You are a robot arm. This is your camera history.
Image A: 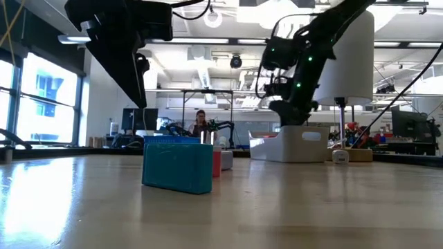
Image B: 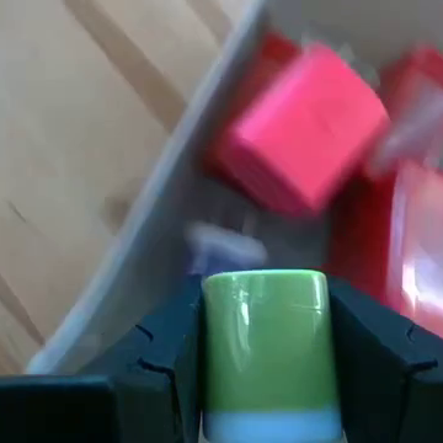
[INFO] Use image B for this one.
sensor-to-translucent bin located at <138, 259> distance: 15.7cm
